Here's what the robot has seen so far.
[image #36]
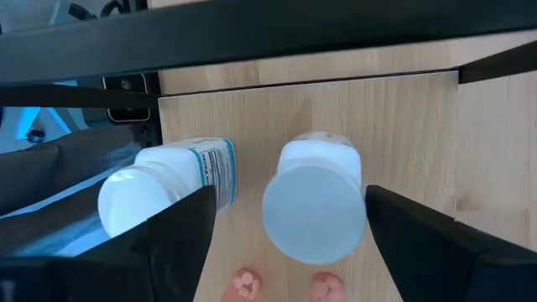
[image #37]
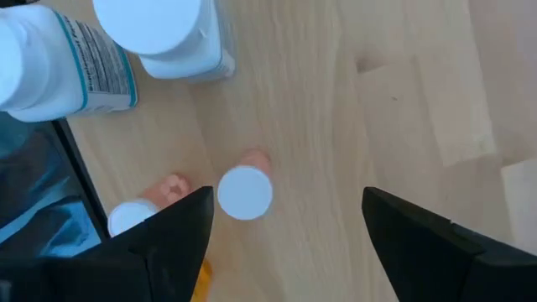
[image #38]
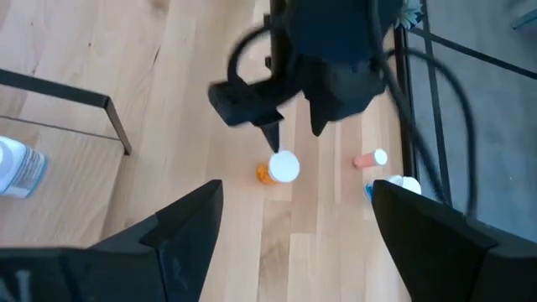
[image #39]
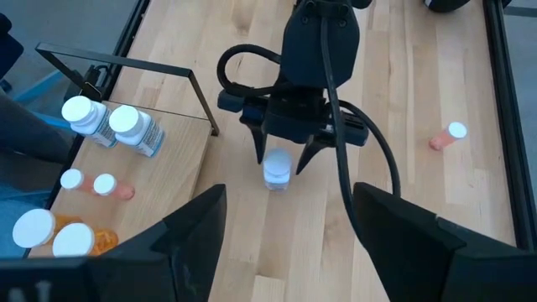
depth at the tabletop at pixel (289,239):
422 mm
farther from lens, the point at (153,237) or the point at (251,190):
The point at (251,190)
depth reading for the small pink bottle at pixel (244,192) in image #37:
130 mm
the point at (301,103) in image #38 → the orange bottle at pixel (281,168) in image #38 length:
165 mm
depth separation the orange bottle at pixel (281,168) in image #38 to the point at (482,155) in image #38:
1668 mm
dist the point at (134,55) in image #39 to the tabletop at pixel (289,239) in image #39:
468 mm
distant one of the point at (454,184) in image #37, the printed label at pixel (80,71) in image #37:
The point at (454,184) in image #37
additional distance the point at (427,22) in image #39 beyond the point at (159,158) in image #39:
134 mm
